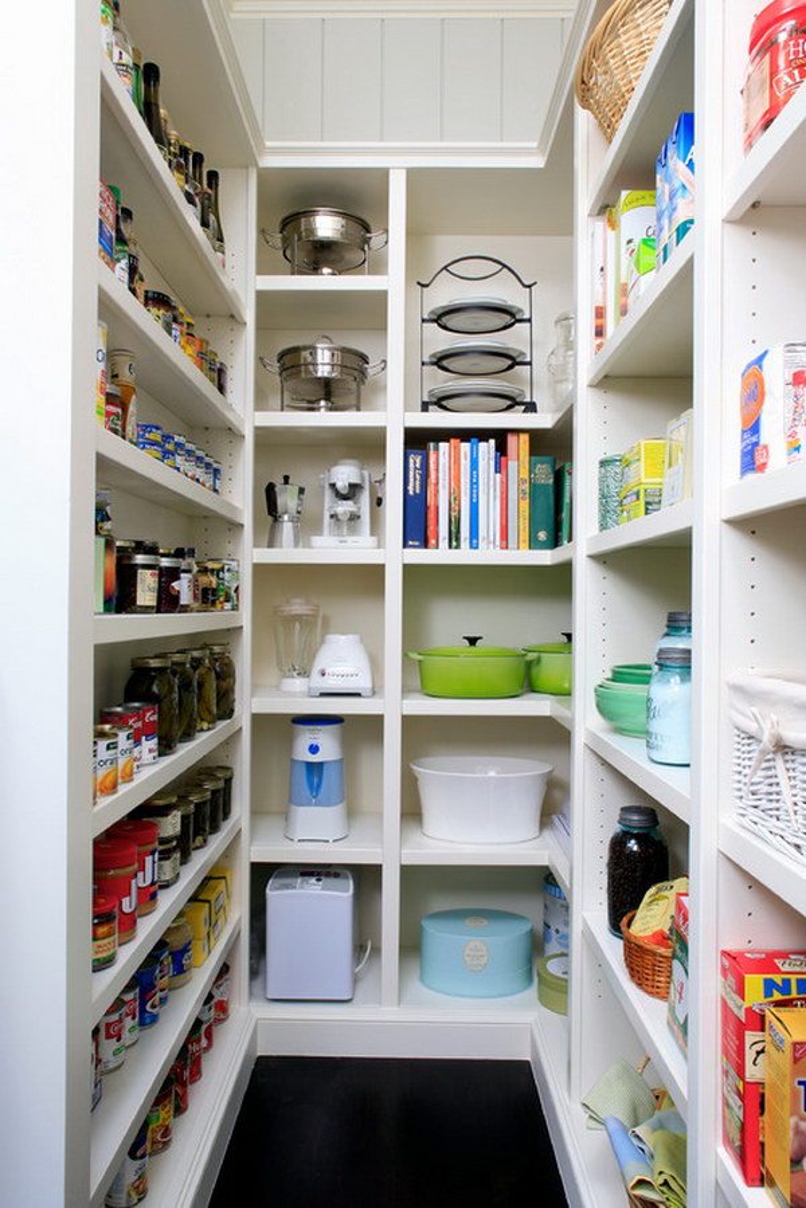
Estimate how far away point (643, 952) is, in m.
1.242
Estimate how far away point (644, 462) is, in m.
1.312
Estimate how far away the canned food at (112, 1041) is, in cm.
129.1
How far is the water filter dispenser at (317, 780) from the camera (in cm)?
213.3
